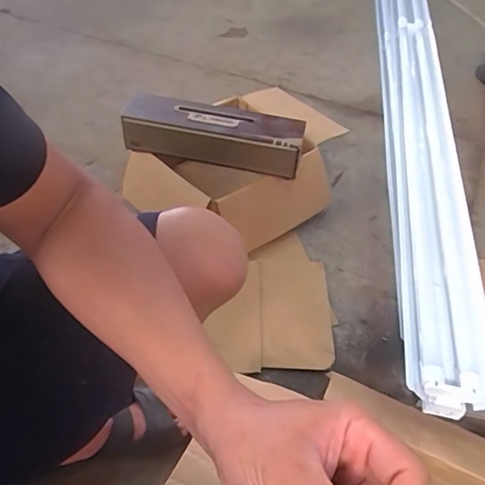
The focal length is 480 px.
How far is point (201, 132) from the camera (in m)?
1.003
